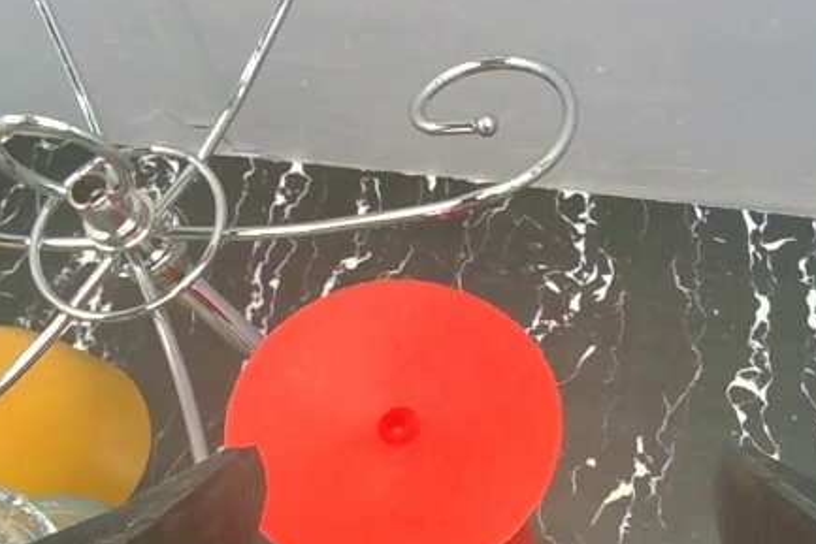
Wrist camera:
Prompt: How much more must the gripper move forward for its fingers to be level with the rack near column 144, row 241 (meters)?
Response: 0.090 m.

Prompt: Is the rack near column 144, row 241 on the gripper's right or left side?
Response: Left.

